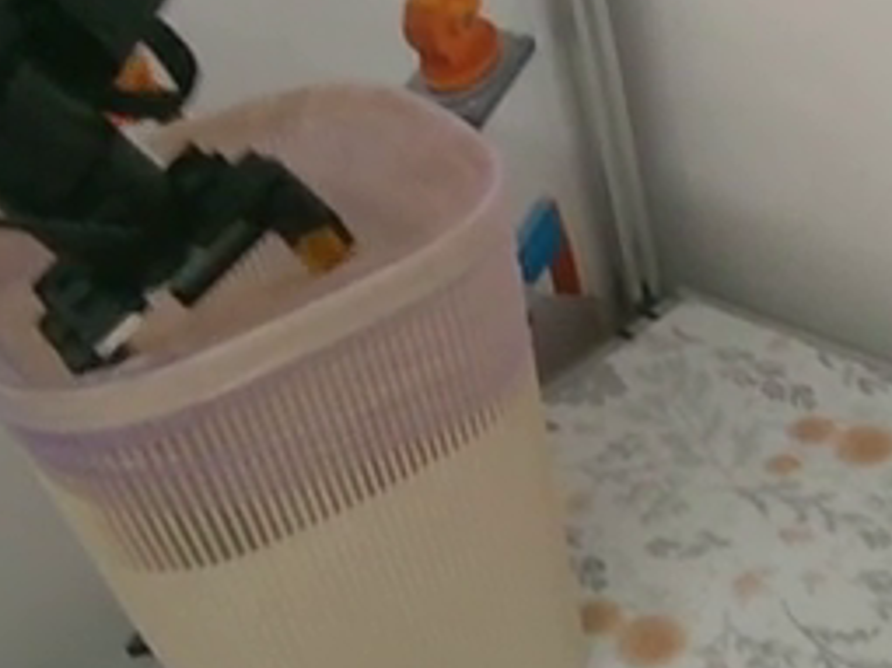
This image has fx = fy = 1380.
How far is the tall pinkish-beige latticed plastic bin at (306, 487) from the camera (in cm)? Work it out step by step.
True span ≈ 21.0 cm
Edges: (98, 565), (526, 341)
Span in the image = √((526 − 98)² + (565 − 341)²) = 483 px
Distance = focal length × true span / span in the image = 1380 × 21.0 / 483 = 60.0 cm
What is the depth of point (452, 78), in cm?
95.4
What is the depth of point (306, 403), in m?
0.56
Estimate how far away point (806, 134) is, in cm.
96.2
